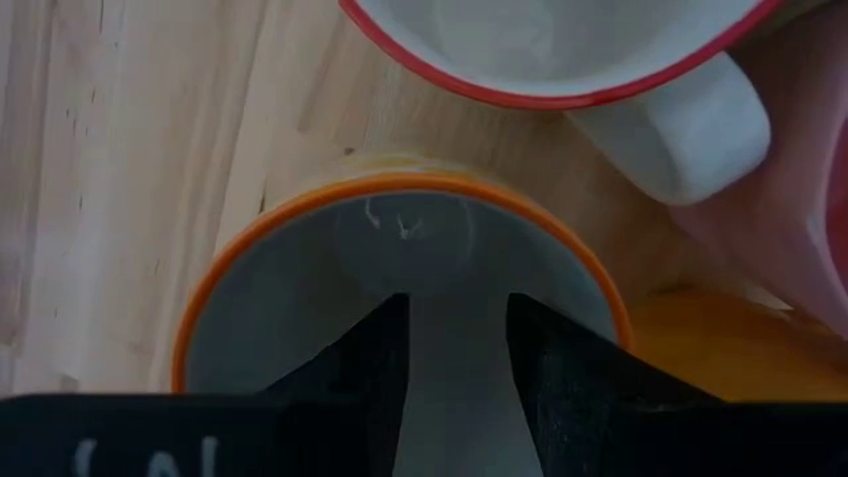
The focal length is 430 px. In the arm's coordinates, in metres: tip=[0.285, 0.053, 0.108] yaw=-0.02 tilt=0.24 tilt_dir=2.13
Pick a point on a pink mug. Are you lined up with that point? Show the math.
Pink mug: at (770, 224)
Going straight down, the gripper lands at: (477, 245)
Error right in the image ≈ 0.062 m
Error up in the image ≈ 0.026 m
Image right, in the arm's axes = (cos(yaw), sin(yaw)) = (cos(-0.02), sin(-0.02)) = (1.000, -0.020)
Image up, in the arm's axes = (-sin(yaw), cos(yaw)) = (0.020, 1.000)
Move = error right × image right + error up × image up = 0.062 × (1.000, -0.020) + 0.026 × (0.020, 1.000) = (0.063, 0.025) m
Goal = tip + move = (0.285, 0.053) + (0.063, 0.025) = (0.348, 0.078) m
Length of the move = √(0.063² + 0.025²) = 0.068 m
Lined up (within 0.02 m)? 0.068 ≥ 0.02, so no
